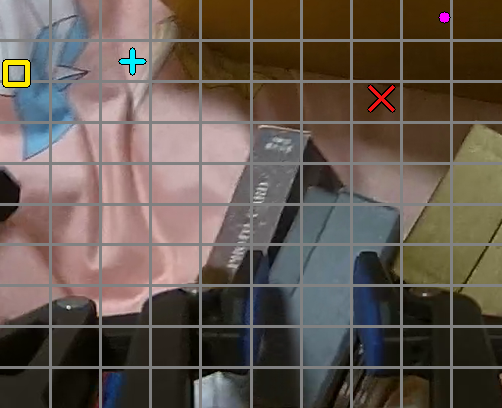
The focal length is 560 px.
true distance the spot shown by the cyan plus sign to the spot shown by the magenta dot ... 7.2 in.
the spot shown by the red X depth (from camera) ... 10.2 in.
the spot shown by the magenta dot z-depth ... 7.0 in.
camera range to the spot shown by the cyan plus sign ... 12.0 in.
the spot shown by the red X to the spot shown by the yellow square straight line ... 7.4 in.
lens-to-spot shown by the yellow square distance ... 10.9 in.
